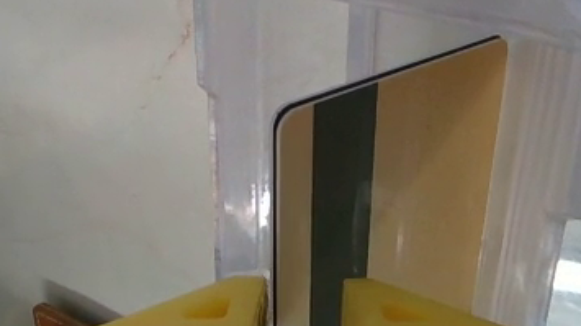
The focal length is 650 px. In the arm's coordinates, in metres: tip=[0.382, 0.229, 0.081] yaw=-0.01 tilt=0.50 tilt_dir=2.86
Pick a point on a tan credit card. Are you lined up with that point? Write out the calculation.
Tan credit card: pixel (382, 158)
Going straight down, the gripper lands at: (305, 305)
Offset right in the picture ≈ 0.005 m
Offset up in the picture ≈ 0.019 m
Picture right, in the arm's axes = (cos(yaw), sin(yaw)) = (cos(-0.01), sin(-0.01)) = (1.000, -0.010)
Picture up, in the arm's axes = (-sin(yaw), cos(yaw)) = (0.010, 1.000)
Move = offset right * picture right + offset up * picture up = 0.005 * (1.000, -0.010) + 0.019 * (0.010, 1.000) = (0.005, 0.019) m
New position = tip + move = (0.382, 0.229) + (0.005, 0.019) = (0.387, 0.248) m
Distance to move = sqrt(0.005^2 + 0.019^2) = 0.01965 m
Lined up (within 0.02 m)? 0.01965 < 0.02, so yes
